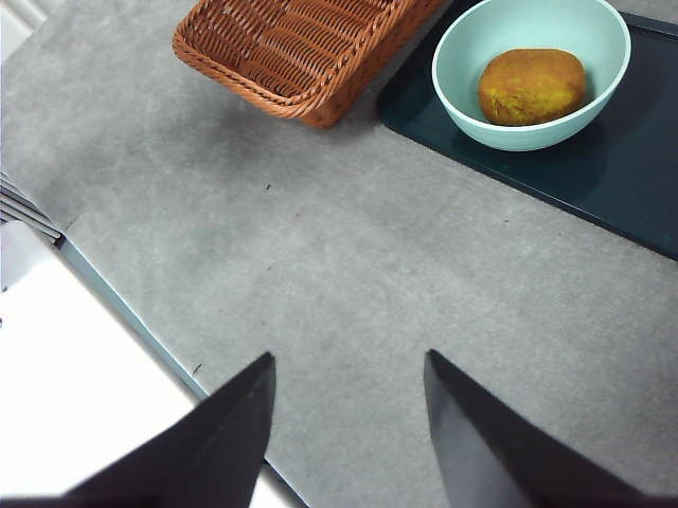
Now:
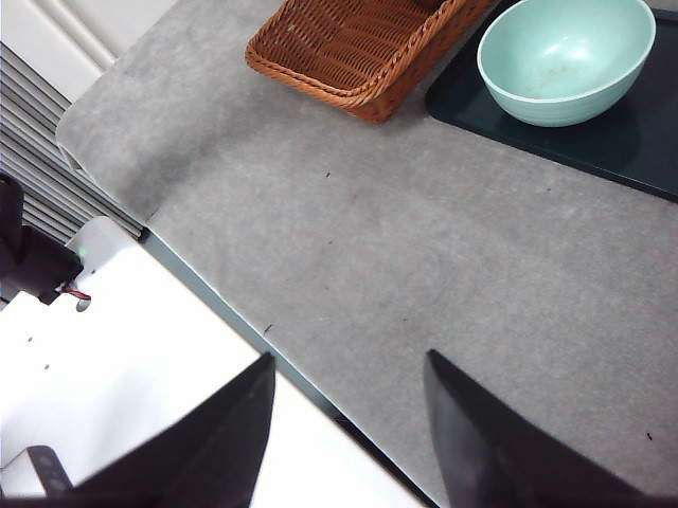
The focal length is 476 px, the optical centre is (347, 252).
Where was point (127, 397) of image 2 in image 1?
[42, 441]
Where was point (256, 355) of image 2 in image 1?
[184, 399]
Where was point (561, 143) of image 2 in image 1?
[522, 167]
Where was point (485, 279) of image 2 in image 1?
[435, 323]
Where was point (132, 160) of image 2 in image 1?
[51, 155]
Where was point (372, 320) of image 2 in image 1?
[312, 364]
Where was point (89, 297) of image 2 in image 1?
[1, 319]
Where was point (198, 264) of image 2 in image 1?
[122, 286]
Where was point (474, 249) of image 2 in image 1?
[424, 286]
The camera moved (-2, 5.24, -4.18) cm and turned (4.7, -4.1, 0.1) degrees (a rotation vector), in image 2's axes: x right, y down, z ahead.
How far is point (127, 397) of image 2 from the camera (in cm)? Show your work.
Match in image 1: (42, 441)
Lens distortion: small
With the camera's turn undone = (42, 441) rotated by (-4.7, 4.1, -0.1) degrees = (79, 479)
Parallax in y = 479 - 397 = 82 px
Pixels from centre = 479 - 252 = 227 px
Depth = (focal length × move down - pixels from centre × move ahead) / parallax = (476 × 5.24 - 227 × (-4.18)) / 82 = (2494.24 - (-948.86)) / 82 = 3443.1 / 82 = 42.0 cm
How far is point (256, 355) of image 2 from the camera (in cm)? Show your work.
Match in image 1: (184, 399)
Lens distortion: small
With the camera's turn undone = (184, 399) rotated by (-4.7, 4.1, -0.1) degrees = (217, 439)
Parallax in y = 439 - 355 = 84 px
Pixels from centre = 439 - 252 = 187 px
Depth = (focal length × move down - pixels from centre × move ahead) / parallax = (476 × 5.24 - 187 × (-4.18)) / 84 = (2494.24 - (-781.66)) / 84 = 3275.9 / 84 = 39.0 cm
